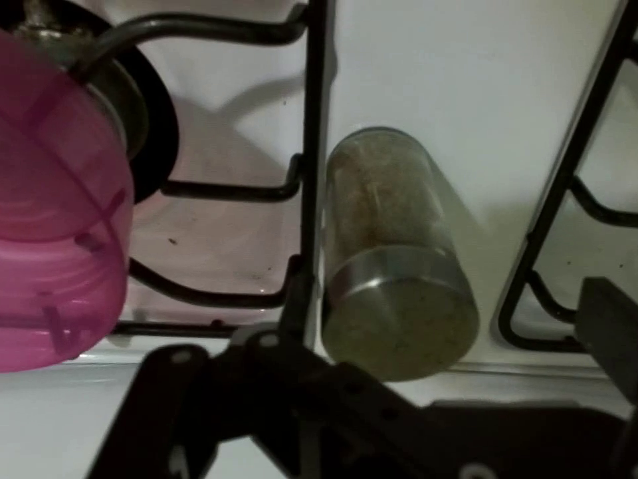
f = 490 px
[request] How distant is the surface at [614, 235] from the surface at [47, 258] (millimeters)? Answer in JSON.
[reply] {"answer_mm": 269}
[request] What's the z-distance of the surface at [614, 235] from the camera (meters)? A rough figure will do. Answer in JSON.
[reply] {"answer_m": 0.25}
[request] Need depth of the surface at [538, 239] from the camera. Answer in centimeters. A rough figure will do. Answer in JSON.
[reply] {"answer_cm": 23}
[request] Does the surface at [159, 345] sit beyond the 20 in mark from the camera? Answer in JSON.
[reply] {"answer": false}
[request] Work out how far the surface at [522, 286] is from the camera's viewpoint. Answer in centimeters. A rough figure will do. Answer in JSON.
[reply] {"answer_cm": 25}
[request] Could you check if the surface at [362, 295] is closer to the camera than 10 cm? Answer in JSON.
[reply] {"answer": false}
